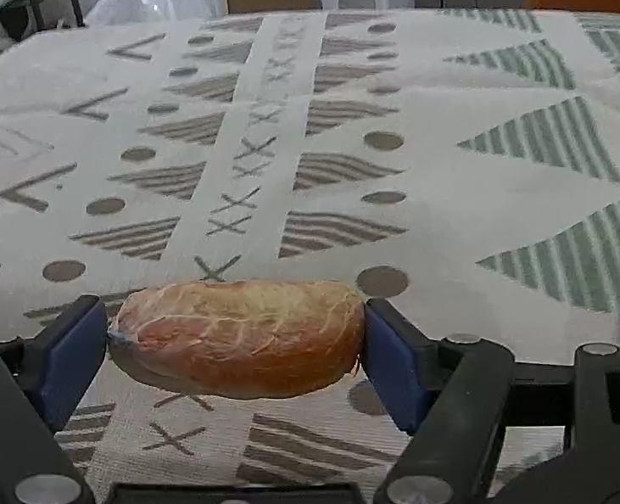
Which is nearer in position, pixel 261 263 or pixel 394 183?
pixel 261 263

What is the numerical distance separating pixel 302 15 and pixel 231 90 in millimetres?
115

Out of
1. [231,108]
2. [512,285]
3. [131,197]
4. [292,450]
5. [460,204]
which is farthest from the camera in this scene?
[231,108]

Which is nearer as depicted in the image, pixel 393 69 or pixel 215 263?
pixel 215 263

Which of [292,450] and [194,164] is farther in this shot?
[194,164]

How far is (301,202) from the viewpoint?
0.264 m

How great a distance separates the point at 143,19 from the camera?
1.444 m

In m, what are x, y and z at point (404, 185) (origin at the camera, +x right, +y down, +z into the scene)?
(0.040, -0.028, 0.268)

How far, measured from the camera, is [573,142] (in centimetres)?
27.8

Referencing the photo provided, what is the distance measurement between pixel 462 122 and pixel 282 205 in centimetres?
10.3

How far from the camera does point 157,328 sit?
0.123m

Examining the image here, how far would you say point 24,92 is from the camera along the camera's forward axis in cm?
38.9

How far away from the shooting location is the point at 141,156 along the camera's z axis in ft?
1.010

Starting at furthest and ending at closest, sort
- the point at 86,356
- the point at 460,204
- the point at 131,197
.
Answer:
the point at 131,197, the point at 460,204, the point at 86,356

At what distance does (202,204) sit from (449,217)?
0.104m

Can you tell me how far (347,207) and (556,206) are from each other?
8.8 centimetres

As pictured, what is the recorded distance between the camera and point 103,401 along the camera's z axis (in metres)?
0.202

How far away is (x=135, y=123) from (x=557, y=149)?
0.221 meters

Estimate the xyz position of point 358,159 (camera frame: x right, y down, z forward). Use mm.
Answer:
(22, -41, 285)

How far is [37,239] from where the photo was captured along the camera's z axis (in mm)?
261

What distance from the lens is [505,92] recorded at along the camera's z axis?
31.7 centimetres

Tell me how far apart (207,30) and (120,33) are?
76 millimetres

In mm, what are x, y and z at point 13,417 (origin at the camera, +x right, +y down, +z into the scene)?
(-36, 22, 70)
